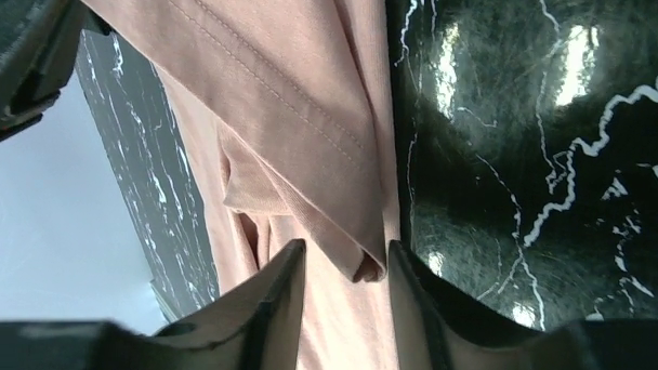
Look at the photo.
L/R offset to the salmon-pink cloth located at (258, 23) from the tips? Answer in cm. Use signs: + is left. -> 2.9
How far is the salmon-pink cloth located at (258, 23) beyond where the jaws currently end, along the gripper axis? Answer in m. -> 0.051
